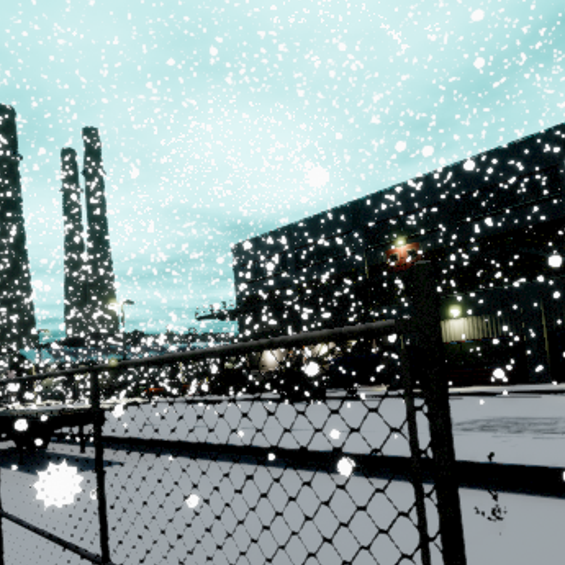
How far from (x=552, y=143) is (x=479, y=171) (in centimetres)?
477

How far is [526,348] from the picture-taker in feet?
81.6

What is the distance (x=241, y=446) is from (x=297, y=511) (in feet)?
16.8

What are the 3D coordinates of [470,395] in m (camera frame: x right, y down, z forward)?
(8.63, 5.25, 23.40)

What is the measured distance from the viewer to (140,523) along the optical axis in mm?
8269

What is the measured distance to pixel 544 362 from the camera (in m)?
24.2

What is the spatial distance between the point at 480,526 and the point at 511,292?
69.7ft

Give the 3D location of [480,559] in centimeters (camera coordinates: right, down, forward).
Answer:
(222, 311, 554)

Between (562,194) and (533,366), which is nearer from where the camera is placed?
(533,366)

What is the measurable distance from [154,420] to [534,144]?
28.2 metres

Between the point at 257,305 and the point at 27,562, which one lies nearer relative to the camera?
the point at 27,562

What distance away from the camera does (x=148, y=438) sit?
54.4 feet

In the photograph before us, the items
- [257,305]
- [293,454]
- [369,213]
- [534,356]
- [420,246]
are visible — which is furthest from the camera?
[257,305]

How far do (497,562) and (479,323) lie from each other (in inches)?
904

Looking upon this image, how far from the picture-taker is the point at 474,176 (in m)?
36.3

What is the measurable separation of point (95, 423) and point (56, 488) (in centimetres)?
71

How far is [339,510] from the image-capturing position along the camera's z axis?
8.01 m

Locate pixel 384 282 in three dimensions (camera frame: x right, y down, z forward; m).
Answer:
(7.94, 0.18, 40.81)

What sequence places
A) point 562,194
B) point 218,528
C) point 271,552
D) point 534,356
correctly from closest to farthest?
point 271,552, point 218,528, point 534,356, point 562,194

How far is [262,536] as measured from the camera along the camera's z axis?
7079 mm

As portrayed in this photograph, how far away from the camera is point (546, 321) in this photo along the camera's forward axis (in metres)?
24.5

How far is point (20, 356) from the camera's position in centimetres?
7773

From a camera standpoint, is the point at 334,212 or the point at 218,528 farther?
the point at 334,212
